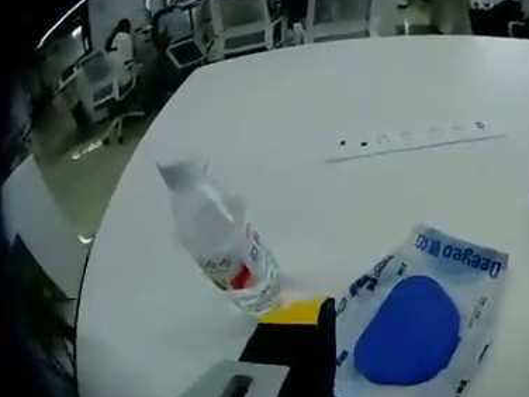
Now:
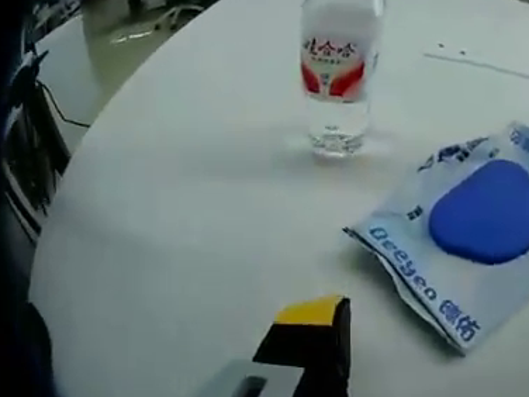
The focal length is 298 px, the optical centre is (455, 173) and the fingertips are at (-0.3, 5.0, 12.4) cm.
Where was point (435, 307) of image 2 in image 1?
out of view
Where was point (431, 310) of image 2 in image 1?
out of view
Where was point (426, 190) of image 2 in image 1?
[347, 332]
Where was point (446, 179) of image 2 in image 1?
[362, 314]
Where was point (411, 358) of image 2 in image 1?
out of view
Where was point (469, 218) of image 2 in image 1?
[389, 348]
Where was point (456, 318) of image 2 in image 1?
out of view
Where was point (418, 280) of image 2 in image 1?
out of view
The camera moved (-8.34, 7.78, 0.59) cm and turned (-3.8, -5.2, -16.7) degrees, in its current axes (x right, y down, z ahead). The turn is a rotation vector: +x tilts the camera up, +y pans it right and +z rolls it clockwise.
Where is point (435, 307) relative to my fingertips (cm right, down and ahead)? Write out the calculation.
In image 1: out of view, so can't triangulate
Depth by eye ~ 15.8 cm
Right of the camera ~ -1.1 cm
Down from the camera ~ 7.7 cm
From the fingertips = (right, down, depth) - fingertips = (-1.1, 7.7, 15.8) - (-0.3, 5.0, 12.4) = (-0.8, 2.7, 3.4) cm
Between the fingers? no
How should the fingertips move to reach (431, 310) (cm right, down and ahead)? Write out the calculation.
In image 1: out of view, so can't triangulate
Depth by eye ~ 15.4 cm
Right of the camera ~ -1.3 cm
Down from the camera ~ 7.7 cm
From the fingertips = (right, down, depth) - fingertips = (-1.3, 7.7, 15.4) - (-0.3, 5.0, 12.4) = (-1.0, 2.7, 3.0) cm
Between the fingers? no
